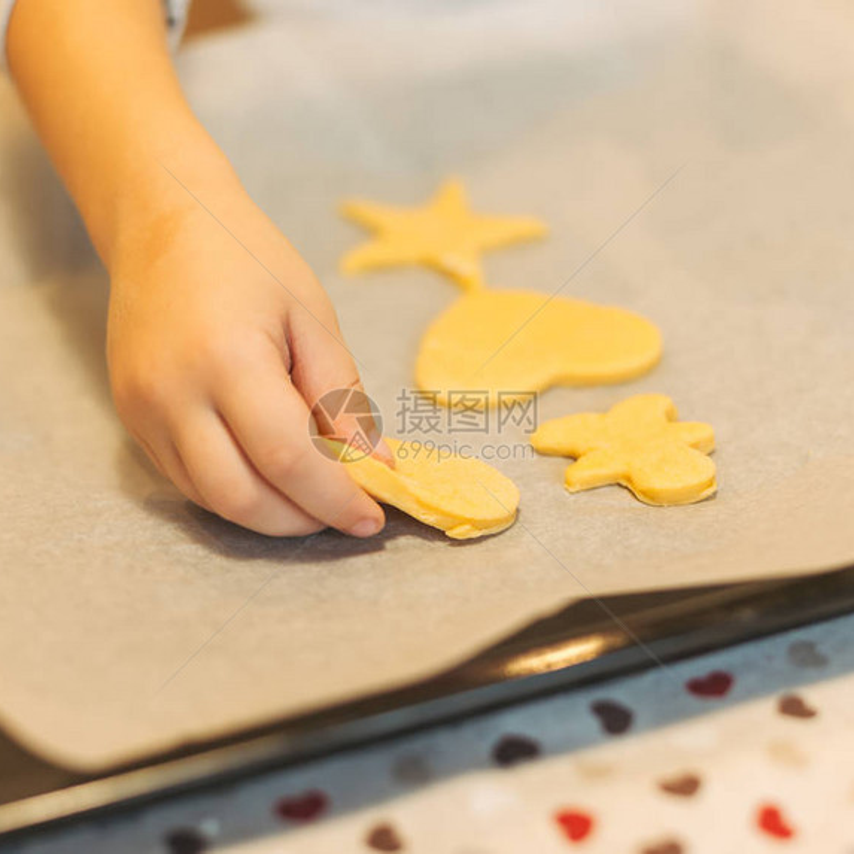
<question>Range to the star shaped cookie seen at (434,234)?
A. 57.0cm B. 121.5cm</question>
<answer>A.</answer>
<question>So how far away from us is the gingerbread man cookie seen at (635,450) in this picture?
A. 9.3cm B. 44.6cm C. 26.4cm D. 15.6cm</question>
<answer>B.</answer>
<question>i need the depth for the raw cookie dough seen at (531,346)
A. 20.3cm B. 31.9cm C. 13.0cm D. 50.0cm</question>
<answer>D.</answer>
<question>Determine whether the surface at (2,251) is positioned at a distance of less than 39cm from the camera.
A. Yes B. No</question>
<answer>B.</answer>
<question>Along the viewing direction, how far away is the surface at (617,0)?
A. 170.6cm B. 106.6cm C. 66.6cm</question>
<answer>C.</answer>
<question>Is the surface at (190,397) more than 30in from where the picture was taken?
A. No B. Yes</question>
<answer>A.</answer>
